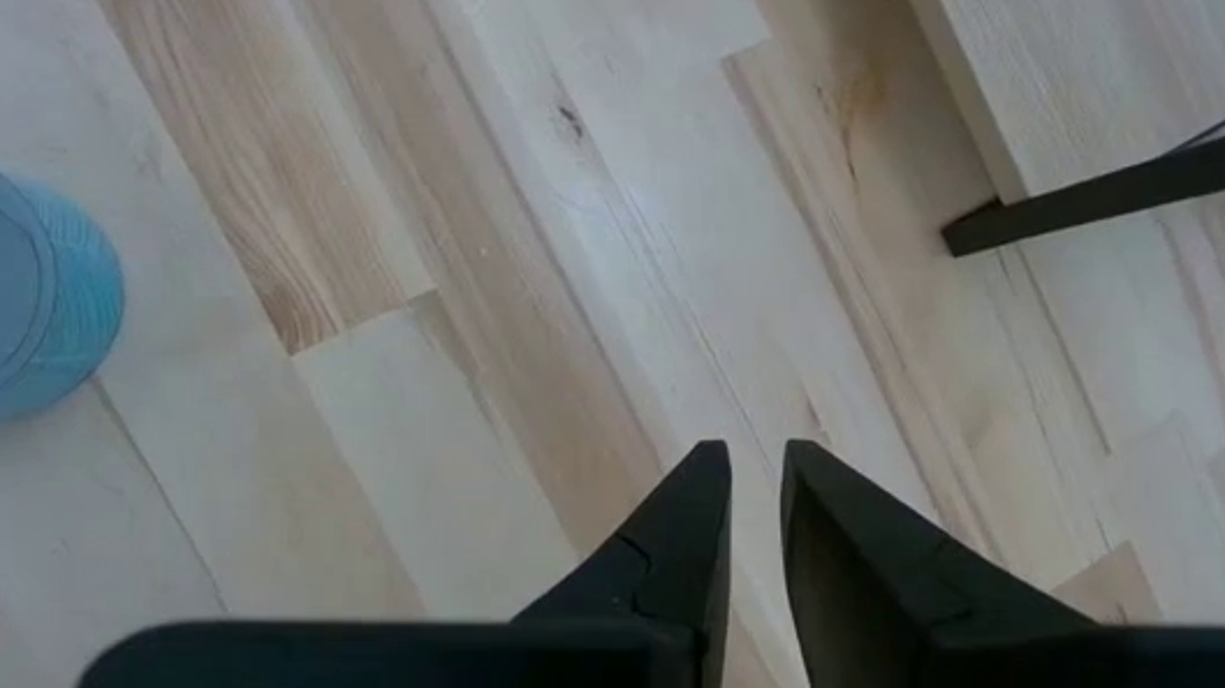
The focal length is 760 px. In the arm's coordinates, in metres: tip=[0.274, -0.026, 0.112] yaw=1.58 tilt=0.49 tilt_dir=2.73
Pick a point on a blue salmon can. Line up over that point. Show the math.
Blue salmon can: at (31, 293)
Going straight down, the gripper lands at: (639, 440)
Offset right in the picture: about -0.145 m
Offset up in the picture: about 0.035 m
Picture right, in the arm's axes = (cos(yaw), sin(yaw)) = (cos(1.58), sin(1.58)) = (-0.009, 1.000)
Picture up, in the arm's axes = (-sin(yaw), cos(yaw)) = (-1.000, -0.009)
Move = offset right * picture right + offset up * picture up = -0.145 * (-0.009, 1.000) + 0.035 * (-1.000, -0.009) = (-0.034, -0.145) m
New position = tip + move = (0.274, -0.026) + (-0.034, -0.145) = (0.240, -0.171) m
Length of the move = sqrt((-0.034)^2 + (-0.145)^2) = 0.149 m
Lined up to begin with (within 0.02 m)? 0.149 >= 0.02, so no
